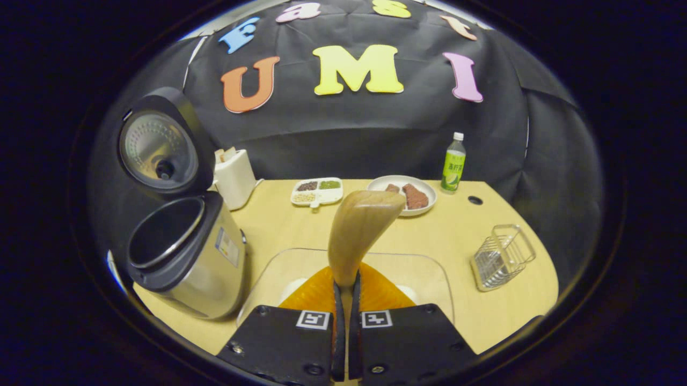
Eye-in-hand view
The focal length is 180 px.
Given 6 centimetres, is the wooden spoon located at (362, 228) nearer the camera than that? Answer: no
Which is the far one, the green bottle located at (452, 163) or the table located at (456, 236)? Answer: The green bottle is further.
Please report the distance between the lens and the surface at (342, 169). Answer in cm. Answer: Close to 71 centimetres.
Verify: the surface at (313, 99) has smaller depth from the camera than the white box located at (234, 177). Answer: no
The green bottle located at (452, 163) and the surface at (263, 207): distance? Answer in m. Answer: The distance is about 0.59 metres.
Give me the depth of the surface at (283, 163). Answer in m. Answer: Close to 0.70 metres.
